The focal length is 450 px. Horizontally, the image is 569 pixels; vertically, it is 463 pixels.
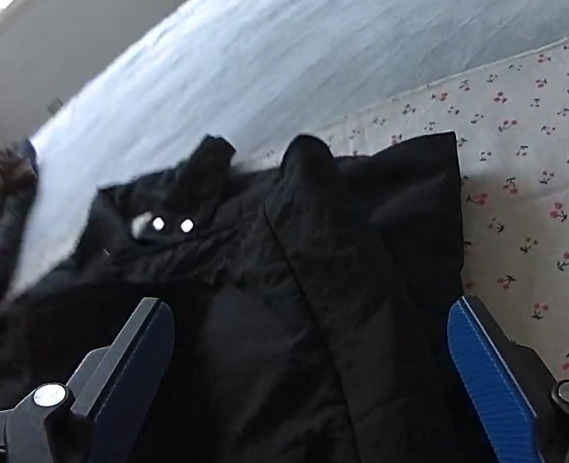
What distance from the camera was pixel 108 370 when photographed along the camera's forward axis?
0.291ft

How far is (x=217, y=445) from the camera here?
275mm

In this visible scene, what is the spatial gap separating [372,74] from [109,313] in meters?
0.411

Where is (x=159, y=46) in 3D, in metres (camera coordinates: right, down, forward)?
(-0.371, -0.526, 1.205)

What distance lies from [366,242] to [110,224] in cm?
37.0

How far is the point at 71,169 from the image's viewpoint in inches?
34.85

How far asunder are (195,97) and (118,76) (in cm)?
59.7

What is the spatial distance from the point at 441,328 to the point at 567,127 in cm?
22.5

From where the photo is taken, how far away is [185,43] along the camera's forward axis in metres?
1.068

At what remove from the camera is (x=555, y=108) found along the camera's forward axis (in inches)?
13.82

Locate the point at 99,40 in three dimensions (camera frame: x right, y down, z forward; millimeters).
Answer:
(-1028, -1005, 2166)

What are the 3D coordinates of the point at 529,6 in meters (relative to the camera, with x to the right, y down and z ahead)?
(0.316, -0.283, 0.468)

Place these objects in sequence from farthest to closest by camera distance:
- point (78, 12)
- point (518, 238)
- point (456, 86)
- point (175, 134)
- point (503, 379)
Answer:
point (78, 12) > point (175, 134) > point (456, 86) > point (518, 238) > point (503, 379)

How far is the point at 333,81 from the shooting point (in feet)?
1.879

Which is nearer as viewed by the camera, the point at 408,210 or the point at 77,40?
the point at 408,210

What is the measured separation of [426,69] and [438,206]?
10.39 inches

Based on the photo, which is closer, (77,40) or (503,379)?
(503,379)

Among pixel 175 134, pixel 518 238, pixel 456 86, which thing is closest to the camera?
pixel 518 238

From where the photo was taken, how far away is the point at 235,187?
48.7 centimetres

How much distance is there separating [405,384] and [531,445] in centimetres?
15.8

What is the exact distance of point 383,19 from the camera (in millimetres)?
632

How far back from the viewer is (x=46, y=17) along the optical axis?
1.996m

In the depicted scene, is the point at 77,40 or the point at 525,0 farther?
the point at 77,40
